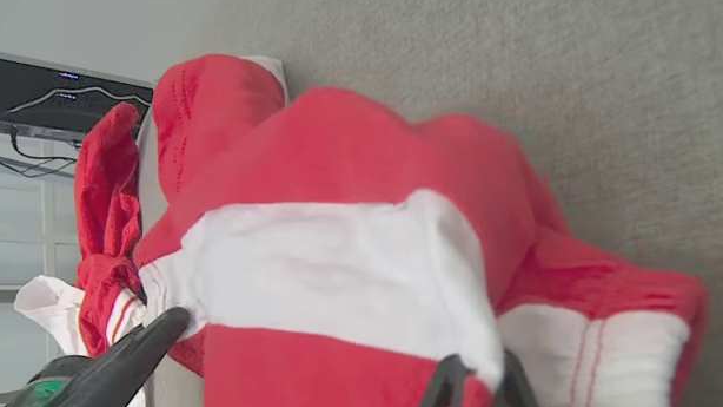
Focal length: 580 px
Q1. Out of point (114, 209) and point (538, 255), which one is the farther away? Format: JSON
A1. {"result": "point (114, 209)"}

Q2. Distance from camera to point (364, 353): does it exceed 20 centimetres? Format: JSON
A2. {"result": false}

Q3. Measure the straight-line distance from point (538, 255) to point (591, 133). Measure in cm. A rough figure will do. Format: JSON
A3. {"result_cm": 4}

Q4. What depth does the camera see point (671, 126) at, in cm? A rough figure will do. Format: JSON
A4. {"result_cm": 12}

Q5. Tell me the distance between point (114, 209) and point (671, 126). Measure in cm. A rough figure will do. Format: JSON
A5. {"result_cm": 57}

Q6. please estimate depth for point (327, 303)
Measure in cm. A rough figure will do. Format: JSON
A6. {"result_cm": 13}

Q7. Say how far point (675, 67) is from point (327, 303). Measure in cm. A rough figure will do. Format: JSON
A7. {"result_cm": 9}

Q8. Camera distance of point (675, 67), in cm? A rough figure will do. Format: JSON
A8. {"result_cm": 12}

